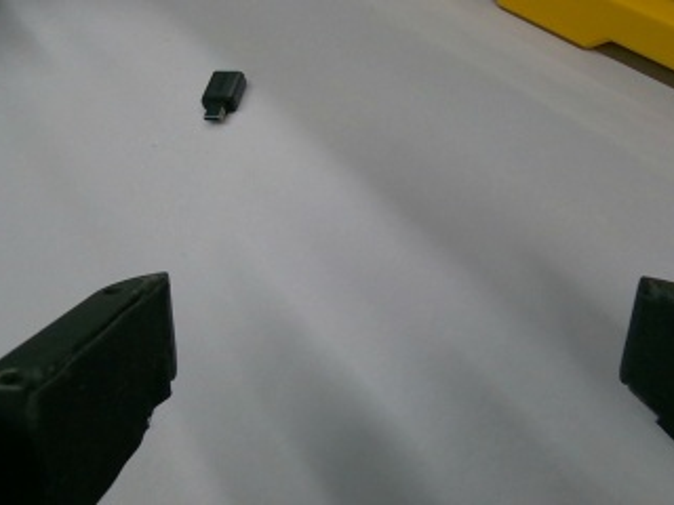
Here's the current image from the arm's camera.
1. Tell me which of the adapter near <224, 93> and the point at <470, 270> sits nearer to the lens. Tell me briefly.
Should be the point at <470, 270>.
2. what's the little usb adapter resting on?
it's lying on a plain, light grey surface.
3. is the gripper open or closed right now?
wide open
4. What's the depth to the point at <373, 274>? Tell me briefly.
Somewhere near 5.9 in.
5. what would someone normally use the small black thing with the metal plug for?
it's normally used to connect a usb device or cable to a different kind of port.
